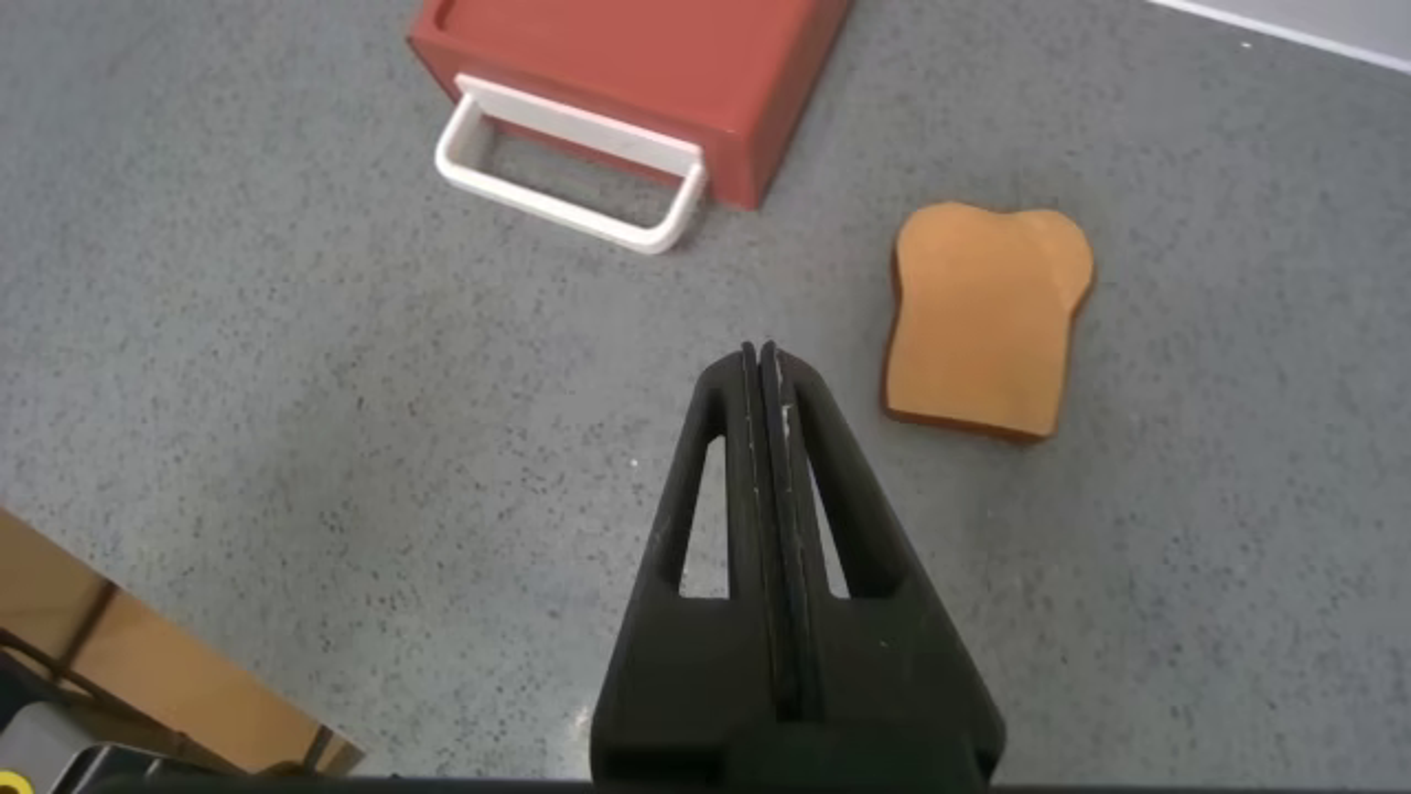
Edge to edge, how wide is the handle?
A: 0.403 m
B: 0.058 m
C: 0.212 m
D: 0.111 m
B: 0.058 m
